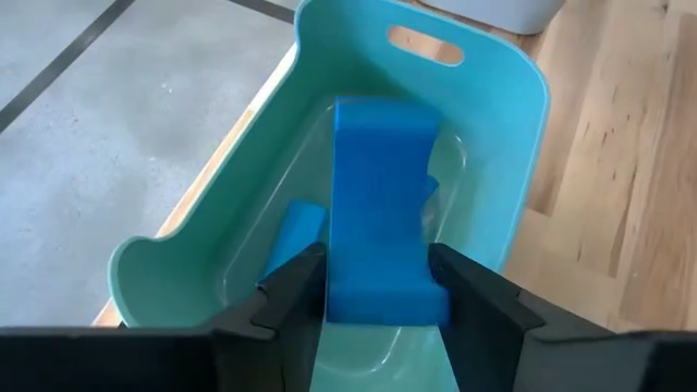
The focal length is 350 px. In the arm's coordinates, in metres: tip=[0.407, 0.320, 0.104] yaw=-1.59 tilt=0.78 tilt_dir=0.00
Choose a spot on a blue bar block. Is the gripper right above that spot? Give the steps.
Blue bar block: pixel (381, 196)
Going straight down, the gripper lands at: (383, 260)
Offset right in the image ~ -0.001 m
Offset up in the image ~ 0.016 m
Image right, in the arm's axes = (cos(yaw), sin(yaw)) = (cos(-1.59), sin(-1.59)) = (-0.019, -1.000)
Image up, in the arm's axes = (-sin(yaw), cos(yaw)) = (1.000, -0.019)
Move = offset right * image right + offset up * image up = -0.001 * (-0.019, -1.000) + 0.016 * (1.000, -0.019) = (0.016, 0.001) m
Goal = tip + move = (0.407, 0.320) + (0.016, 0.001) = (0.423, 0.321) m
Length of the move = sqrt(0.016**2 + 0.001**2) = 0.016 m
Lined up (within 0.02 m)? 0.016 < 0.02, so yes
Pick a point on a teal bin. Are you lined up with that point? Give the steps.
Teal bin: pixel (501, 121)
Going straight down, the gripper lands at: (383, 260)
Offset right in the image ~ 0.074 m
Offset up in the image ~ 0.097 m
Image right, in the arm's axes = (cos(yaw), sin(yaw)) = (cos(-1.59), sin(-1.59)) = (-0.019, -1.000)
Image up, in the arm's axes = (-sin(yaw), cos(yaw)) = (1.000, -0.019)
Move = offset right * image right + offset up * image up = 0.074 * (-0.019, -1.000) + 0.097 * (1.000, -0.019) = (0.096, -0.076) m
Goal = tip + move = (0.407, 0.320) + (0.096, -0.076) = (0.503, 0.244) m
Length of the move = sqrt(0.096**2 + (-0.076)**2) = 0.122 m
Lined up (within 0.02 m)? 0.122 >= 0.02, so no
